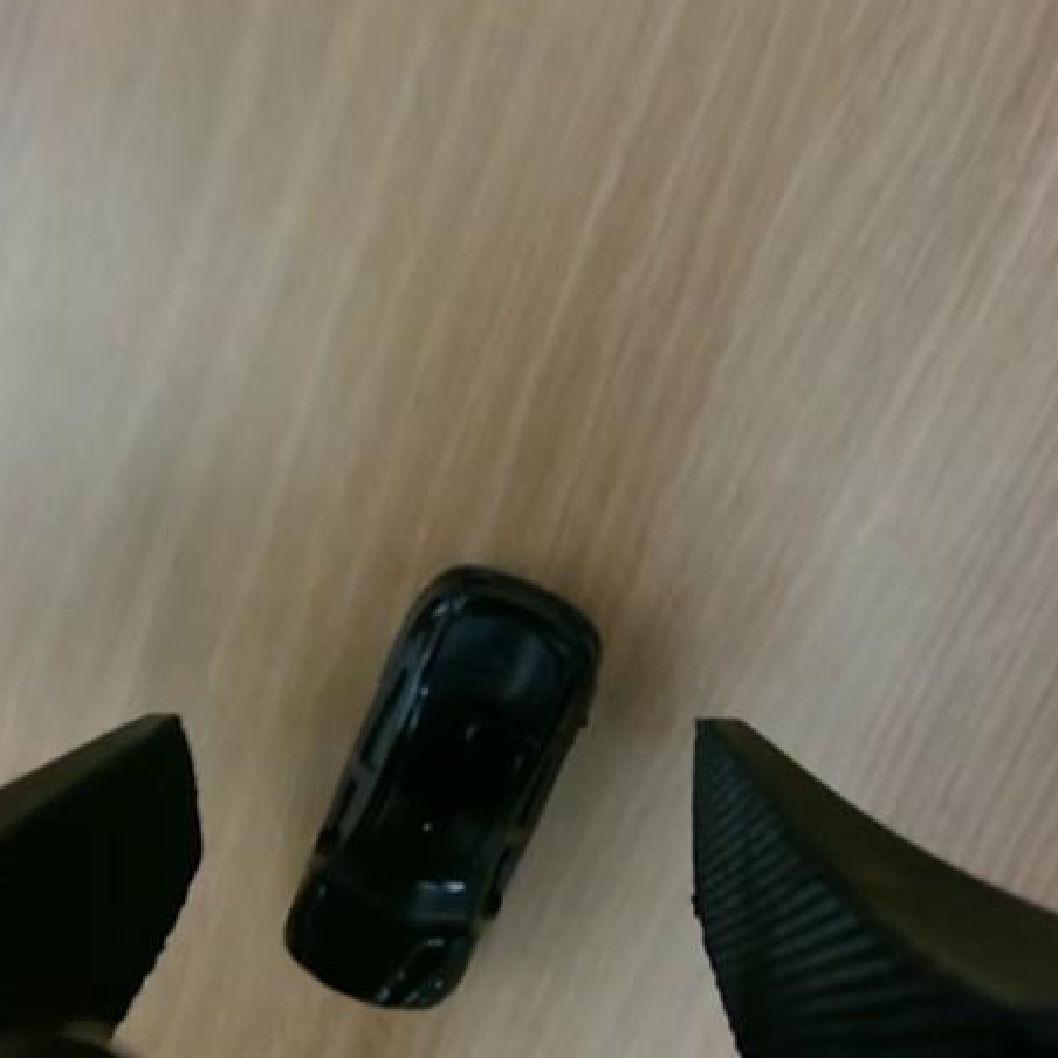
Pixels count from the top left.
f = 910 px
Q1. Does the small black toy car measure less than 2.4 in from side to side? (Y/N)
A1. Y

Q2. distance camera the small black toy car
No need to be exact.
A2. 5 in

